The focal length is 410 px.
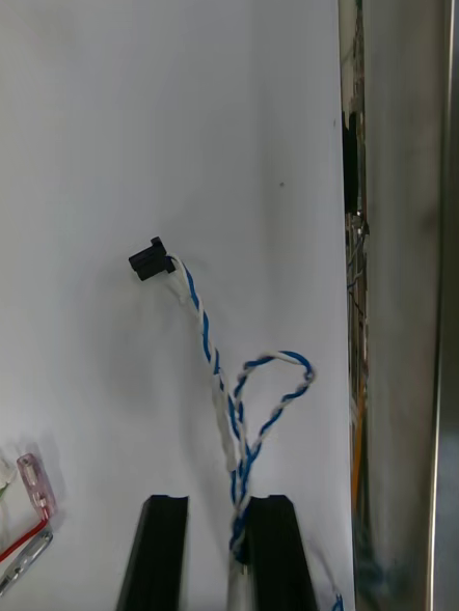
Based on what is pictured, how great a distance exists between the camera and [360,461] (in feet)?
0.449

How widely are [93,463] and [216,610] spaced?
0.077 m

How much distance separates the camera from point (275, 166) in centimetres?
11.5

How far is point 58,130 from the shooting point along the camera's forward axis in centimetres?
10.8

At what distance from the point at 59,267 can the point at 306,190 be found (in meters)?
0.074

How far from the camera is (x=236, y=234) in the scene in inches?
4.67

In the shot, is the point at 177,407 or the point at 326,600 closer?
the point at 177,407

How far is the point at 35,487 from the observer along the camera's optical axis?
133 mm

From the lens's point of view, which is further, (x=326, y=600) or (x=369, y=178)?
(x=326, y=600)

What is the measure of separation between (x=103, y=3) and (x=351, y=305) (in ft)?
0.346

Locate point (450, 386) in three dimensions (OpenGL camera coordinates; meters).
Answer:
(0.055, -0.020, -0.103)

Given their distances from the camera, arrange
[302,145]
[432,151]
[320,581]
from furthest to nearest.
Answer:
1. [320,581]
2. [302,145]
3. [432,151]

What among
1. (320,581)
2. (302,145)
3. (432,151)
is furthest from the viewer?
(320,581)

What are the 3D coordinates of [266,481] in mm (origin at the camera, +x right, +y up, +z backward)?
(13, -60, -140)

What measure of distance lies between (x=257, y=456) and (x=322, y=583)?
0.201ft

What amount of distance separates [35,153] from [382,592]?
0.580ft

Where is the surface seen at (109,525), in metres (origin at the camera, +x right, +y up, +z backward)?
(-0.041, -0.076, -0.139)

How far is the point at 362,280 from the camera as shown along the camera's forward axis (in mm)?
123

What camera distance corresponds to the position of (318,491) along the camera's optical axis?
14.2 centimetres

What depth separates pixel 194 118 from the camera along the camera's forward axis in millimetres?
110

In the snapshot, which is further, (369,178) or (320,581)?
(320,581)

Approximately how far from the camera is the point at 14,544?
0.138m

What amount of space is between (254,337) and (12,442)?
3.33 inches
